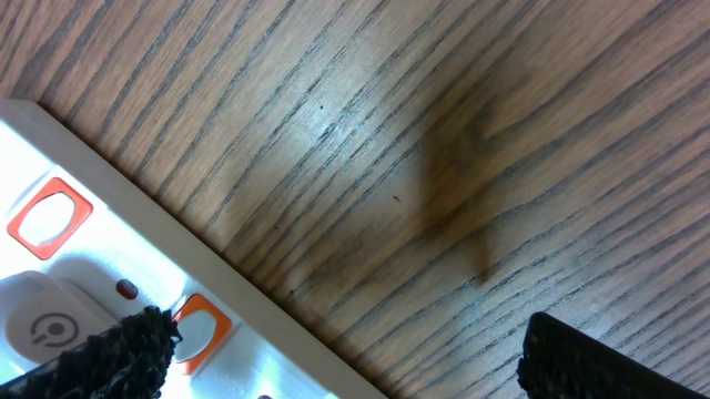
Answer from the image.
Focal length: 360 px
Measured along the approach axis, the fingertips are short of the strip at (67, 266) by 0.014m.
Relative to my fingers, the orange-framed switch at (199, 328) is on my left.
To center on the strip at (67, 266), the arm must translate left.
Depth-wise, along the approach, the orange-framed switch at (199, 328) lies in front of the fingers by 0.009m.
